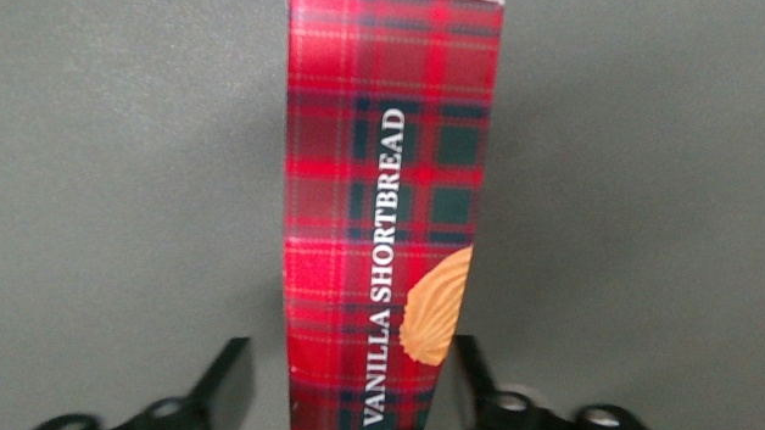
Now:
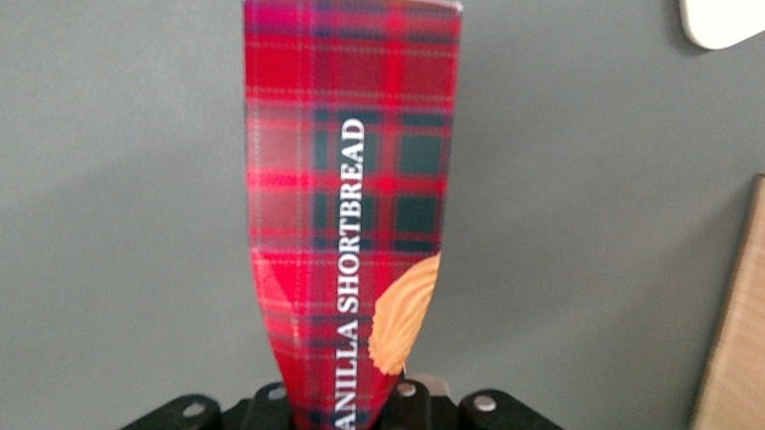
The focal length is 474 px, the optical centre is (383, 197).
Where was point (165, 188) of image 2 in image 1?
[119, 259]
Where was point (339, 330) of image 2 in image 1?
moved
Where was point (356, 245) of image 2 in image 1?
moved
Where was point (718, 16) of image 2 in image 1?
out of view
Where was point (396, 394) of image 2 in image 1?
on the gripper
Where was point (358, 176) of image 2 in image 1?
moved
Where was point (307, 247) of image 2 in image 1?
moved
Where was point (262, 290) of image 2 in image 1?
moved
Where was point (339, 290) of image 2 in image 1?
moved
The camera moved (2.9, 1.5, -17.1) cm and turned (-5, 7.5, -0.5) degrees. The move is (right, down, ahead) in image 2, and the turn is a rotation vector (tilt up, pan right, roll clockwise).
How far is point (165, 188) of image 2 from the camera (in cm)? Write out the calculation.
Match in image 1: (119, 259)
Lens distortion: small
Without the rotation = (119, 259) rotated by (5, -7.5, 0.5) degrees = (33, 218)
Disparity in x = 33 - 165 = -132 px
Pixels from centre = 33 - 383 = -350 px
Depth = (focal length * move right - pixels from centre * move ahead) / disparity = (474 * 2.9 - (-350) * (-17.1)) / (-132) = (1374.6 - 5985) / (-132) = -4610.4 / (-132) = 34.9 cm
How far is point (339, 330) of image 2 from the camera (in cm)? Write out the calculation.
Match in image 1: it moved, so can't triangulate
Depth ≈ 9.8 cm
